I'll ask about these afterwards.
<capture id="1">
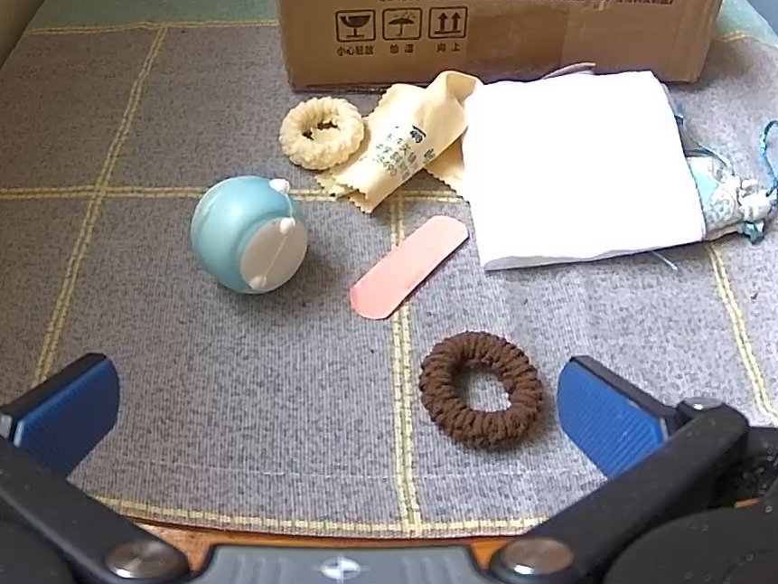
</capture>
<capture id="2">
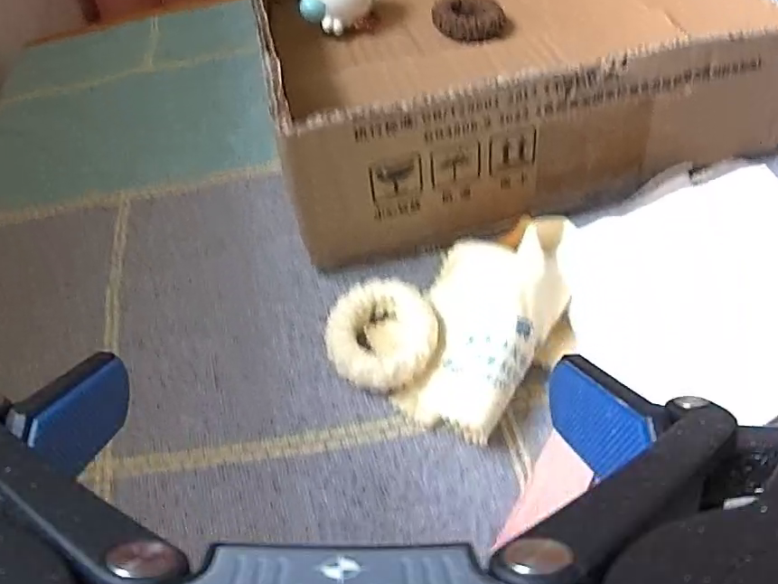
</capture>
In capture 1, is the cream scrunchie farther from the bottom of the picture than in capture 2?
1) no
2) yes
2) yes

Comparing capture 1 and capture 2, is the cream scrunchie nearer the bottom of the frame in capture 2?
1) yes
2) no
1) yes

